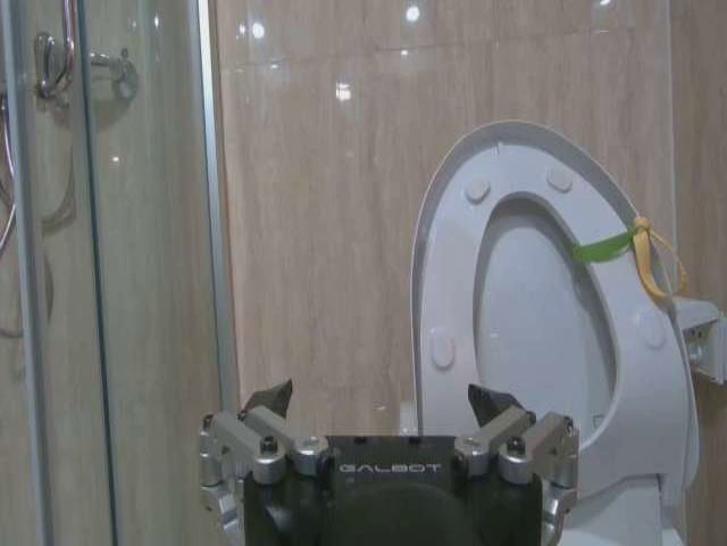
The spot at pixel <139, 421> and the spot at pixel <671, 349>: which is further from the camera?
Answer:
It's the spot at pixel <139, 421>.
Of the spot at pixel <634, 31> and the spot at pixel <89, 369>, which sits deeper in the scene?
Answer:
The spot at pixel <634, 31> lies farther out.
Is the lid at <534, 306> set back farther from the camera than the spot at pixel <653, 399>? True or false?
Answer:
true
ok so the spot at pixel <230, 107> and the spot at pixel <552, 206>, which one is further away from the camera in this shot
Answer:
That's the spot at pixel <230, 107>.
Roughly how far is the lid at <534, 306> from the spot at pixel <671, 349> in the actual scene?
Answer:
That's roughly 18 cm.
Find the distance between the spot at pixel <653, 399> and the spot at pixel <89, 369>.
Answer:
They're about 78 cm apart.
